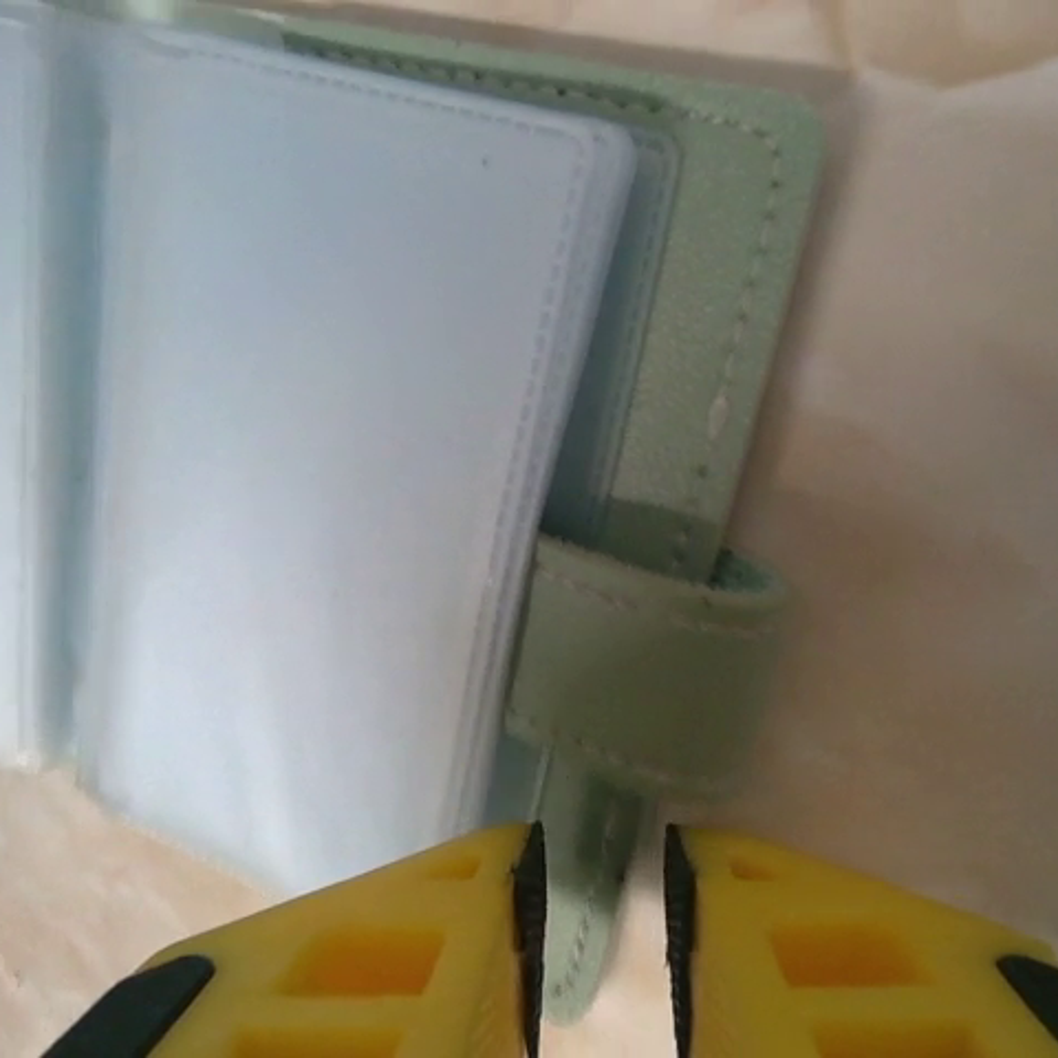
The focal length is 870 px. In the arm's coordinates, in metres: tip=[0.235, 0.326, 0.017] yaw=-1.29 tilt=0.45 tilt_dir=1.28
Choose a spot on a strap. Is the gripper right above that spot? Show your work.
Strap: at (646, 673)
Where the gripper would land: (625, 840)
Gap right in the image ≈ 0.005 m
Gap up in the image ≈ 0.024 m
Image right, in the arm's axes = (cos(yaw), sin(yaw)) = (cos(-1.29), sin(-1.29)) = (0.277, -0.961)
Image up, in the arm's axes = (-sin(yaw), cos(yaw)) = (0.961, 0.277)
Move = gap right * image right + gap up * image up = 0.005 * (0.277, -0.961) + 0.024 * (0.961, 0.277) = (0.024, 0.002) m
Target = tip + move = (0.235, 0.326) + (0.024, 0.002) = (0.259, 0.328) m
Distance to move = sqrt(0.024^2 + 0.002^2) = 0.024 m
Lined up (within 0.02 m)? 0.024 >= 0.02, so no
